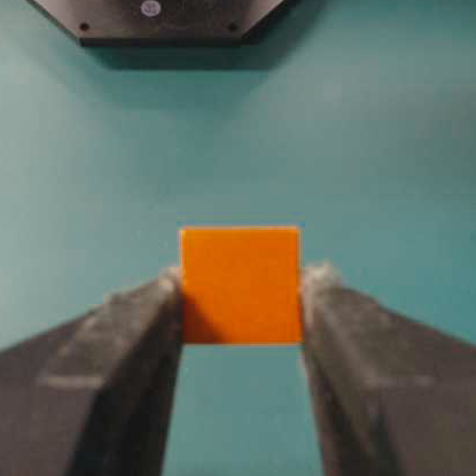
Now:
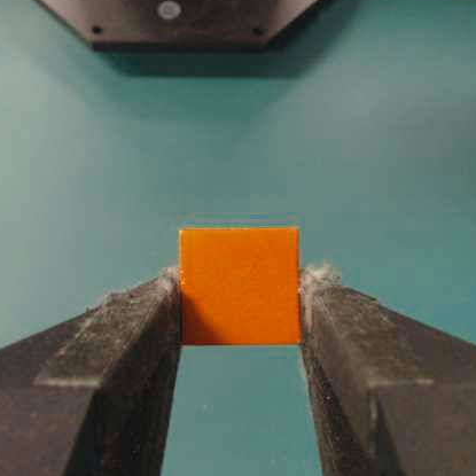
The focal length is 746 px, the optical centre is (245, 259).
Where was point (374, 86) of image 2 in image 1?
[342, 77]
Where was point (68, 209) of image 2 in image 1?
[60, 193]
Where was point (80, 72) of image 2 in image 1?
[70, 67]
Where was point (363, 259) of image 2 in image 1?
[330, 236]
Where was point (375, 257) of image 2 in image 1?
[342, 234]
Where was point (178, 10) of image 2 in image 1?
[159, 8]
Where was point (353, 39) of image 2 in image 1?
[323, 34]
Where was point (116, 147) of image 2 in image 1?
[103, 136]
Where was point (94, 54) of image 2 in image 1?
[82, 50]
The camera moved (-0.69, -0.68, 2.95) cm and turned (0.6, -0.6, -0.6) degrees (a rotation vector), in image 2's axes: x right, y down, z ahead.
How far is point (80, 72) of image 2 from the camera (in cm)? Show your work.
Match in image 1: (70, 67)
Lens distortion: small
Without the rotation = (70, 67) rotated by (-0.6, 0.6, 0.6) degrees = (81, 74)
Parallax in y = 74 − 72 = 2 px, too small to triangulate
Estimated depth ≈ 34.8 cm
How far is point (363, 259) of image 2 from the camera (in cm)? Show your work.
Match in image 1: (330, 236)
Lens distortion: small
Without the rotation = (330, 236) rotated by (-0.6, 0.6, 0.6) degrees = (338, 245)
Parallax in x = 338 − 363 = -25 px
Pixels from centre = 338 − 245 = 93 px
Depth = (focal length × move right − pixels from centre × move ahead) ÷ parallax = (746 × (-0.69) − 93 × 2.95) ÷ (-25) = (-514.74 − 274.35) ÷ (-25) = -789.09 ÷ (-25) = 31.6 cm
